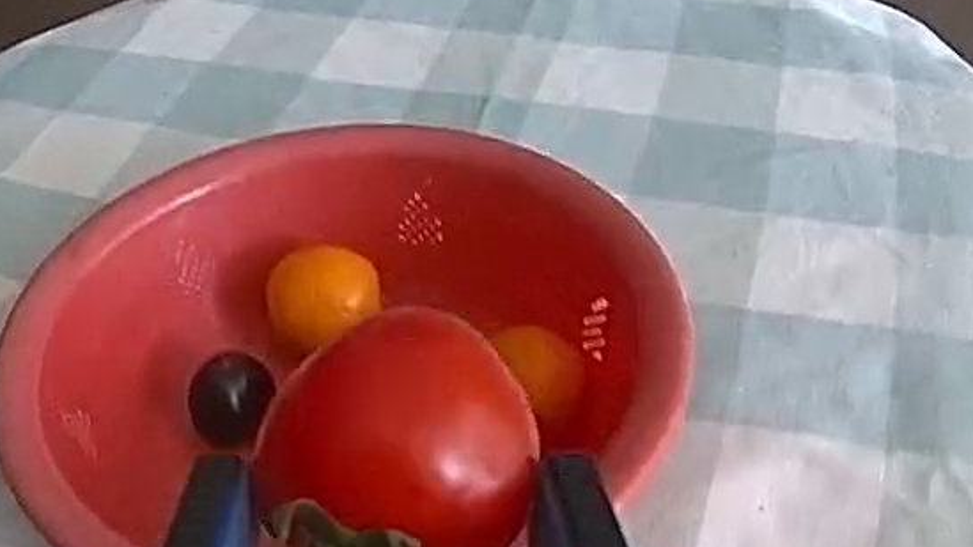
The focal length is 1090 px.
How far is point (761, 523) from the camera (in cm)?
29.5
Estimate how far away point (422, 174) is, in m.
0.369
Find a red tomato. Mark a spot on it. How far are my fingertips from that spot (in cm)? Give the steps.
Where the fingertips would meet: pixel (397, 509), depth ≈ 12.9 cm
Red tomato: pixel (408, 431), depth ≈ 11.1 cm
Ahead = object depth − fingertip depth = 11.1 − 12.9 = -1.8 cm
Right of the fingertips ≈ 0.1 cm
Down from the fingertips ≈ -1.4 cm
Total distance = √(ahead² + right² + down²) = √((-1.8)² + 0.1² + (-1.4)²) = 2.3 cm
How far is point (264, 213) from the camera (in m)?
0.374
